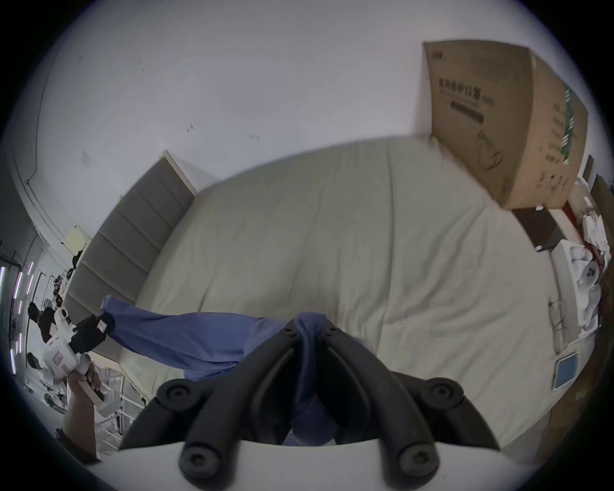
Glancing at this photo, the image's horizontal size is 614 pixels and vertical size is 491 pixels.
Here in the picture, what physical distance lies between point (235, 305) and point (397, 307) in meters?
0.375

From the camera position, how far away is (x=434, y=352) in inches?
9.17

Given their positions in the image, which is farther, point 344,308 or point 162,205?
point 162,205

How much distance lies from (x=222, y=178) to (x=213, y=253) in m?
0.673

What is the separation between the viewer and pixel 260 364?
0.064 metres

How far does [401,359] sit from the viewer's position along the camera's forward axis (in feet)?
0.817

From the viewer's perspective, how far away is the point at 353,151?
0.723 meters

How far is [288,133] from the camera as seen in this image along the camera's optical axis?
803 millimetres

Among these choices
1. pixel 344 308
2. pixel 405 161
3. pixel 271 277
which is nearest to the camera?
pixel 344 308

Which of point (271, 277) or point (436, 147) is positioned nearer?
point (271, 277)

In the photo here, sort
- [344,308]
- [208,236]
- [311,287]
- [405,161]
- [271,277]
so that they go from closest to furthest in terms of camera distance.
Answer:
[344,308] → [311,287] → [271,277] → [405,161] → [208,236]

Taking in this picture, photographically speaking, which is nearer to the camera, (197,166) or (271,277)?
(271,277)

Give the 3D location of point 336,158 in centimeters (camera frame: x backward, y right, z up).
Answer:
(-72.3, 13.0, 37.9)

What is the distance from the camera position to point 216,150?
2.873 feet

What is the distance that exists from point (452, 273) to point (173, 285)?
86.2cm

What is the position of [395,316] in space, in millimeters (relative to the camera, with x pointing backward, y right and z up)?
(-300, 166, -133)

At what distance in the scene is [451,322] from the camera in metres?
0.251

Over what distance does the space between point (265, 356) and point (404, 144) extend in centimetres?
90.6

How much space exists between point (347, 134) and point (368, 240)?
654 mm

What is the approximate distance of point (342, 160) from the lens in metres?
0.697

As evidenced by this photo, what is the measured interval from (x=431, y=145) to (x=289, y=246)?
2.530 ft

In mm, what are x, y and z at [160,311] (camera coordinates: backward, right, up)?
(-501, -546, -244)

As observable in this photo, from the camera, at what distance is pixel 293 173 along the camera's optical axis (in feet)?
2.447
